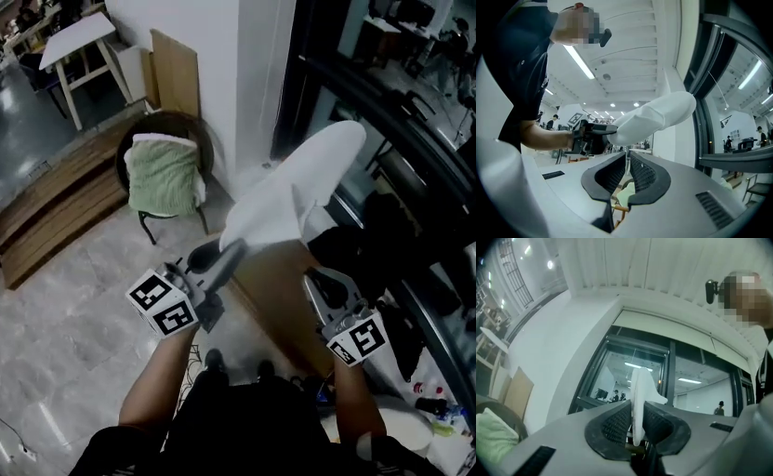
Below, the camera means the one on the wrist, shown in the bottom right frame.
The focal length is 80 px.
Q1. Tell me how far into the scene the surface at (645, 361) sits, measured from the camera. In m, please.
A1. 1.039 metres.

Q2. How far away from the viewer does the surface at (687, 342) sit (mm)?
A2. 930 millimetres.

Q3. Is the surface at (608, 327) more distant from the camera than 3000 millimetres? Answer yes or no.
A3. No.

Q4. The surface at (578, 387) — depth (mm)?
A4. 728 millimetres.

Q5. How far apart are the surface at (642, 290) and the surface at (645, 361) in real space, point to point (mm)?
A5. 1274 millimetres.

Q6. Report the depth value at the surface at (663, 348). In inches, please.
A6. 37.8 inches.

